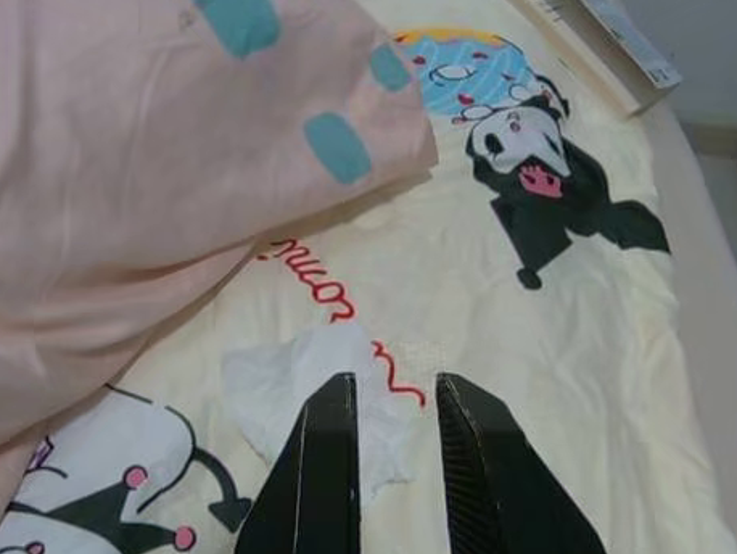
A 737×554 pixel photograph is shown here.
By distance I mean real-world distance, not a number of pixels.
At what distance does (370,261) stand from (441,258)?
0.05m

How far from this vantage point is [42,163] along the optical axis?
0.28 metres

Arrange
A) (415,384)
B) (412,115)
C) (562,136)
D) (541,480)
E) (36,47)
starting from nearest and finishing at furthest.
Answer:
(541,480) < (36,47) < (415,384) < (412,115) < (562,136)

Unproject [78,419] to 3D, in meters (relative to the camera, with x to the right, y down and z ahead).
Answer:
(-0.143, 0.071, 0.311)

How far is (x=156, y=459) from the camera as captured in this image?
31.3cm

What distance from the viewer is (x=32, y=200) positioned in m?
0.27

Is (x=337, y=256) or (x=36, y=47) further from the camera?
(x=337, y=256)

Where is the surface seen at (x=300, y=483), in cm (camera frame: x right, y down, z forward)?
(-0.9, 2.6, 8.0)

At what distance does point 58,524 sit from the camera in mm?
284

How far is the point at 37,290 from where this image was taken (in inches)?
10.88

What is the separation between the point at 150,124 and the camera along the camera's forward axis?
1.038 feet

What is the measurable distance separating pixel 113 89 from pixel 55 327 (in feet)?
0.37

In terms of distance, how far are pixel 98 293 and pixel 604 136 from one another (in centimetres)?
47.2

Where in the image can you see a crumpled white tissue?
(309, 387)

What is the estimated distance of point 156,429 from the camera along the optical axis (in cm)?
32.0

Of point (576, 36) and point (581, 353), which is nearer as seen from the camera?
point (581, 353)

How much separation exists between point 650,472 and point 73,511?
12.90 inches

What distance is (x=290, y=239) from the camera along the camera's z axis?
0.42m
